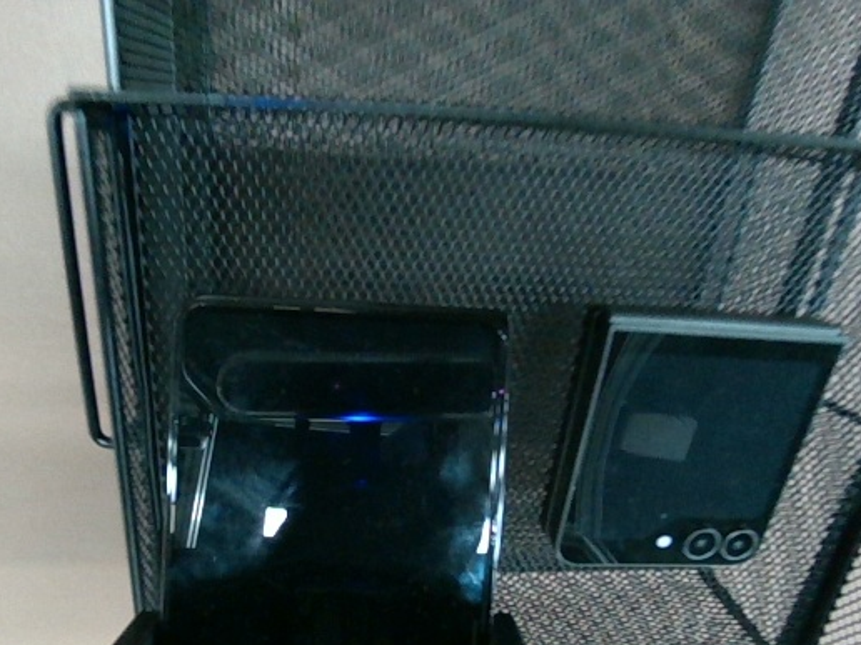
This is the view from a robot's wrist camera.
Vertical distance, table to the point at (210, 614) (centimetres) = 18.8
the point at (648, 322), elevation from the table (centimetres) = 13.9
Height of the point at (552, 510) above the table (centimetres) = 13.6
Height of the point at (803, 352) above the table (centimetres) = 14.1
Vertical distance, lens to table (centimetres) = 29.9
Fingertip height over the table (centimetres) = 17.3
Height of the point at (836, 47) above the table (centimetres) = 4.4
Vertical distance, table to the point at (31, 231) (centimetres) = 0.0
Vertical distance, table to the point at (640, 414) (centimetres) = 14.0
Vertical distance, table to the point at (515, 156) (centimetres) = 0.0
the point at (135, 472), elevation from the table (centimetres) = 13.0
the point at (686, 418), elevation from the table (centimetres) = 14.1
